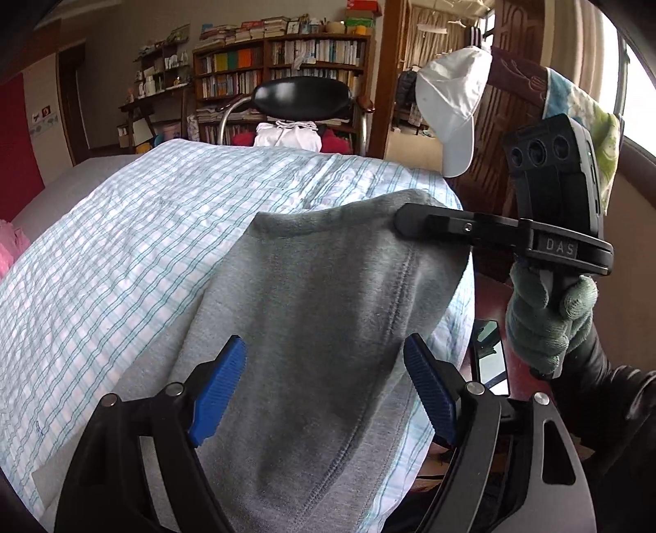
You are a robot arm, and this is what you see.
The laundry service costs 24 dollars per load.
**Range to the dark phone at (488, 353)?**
It's 38.4 centimeters away.

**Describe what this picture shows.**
A gripper with blue-padded jaws is held out over a grey piece of fabric on a bed with a checked sheet, while a gloved hand holds another device at the right and bookshelves stand in the background.

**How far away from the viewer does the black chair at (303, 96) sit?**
93.8 centimeters.

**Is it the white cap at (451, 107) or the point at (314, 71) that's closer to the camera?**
The white cap at (451, 107), it seems.

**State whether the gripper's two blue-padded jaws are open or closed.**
The jaws are open, with a wide gap between them.

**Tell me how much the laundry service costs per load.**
The laundry service costs 24 dollars per load.

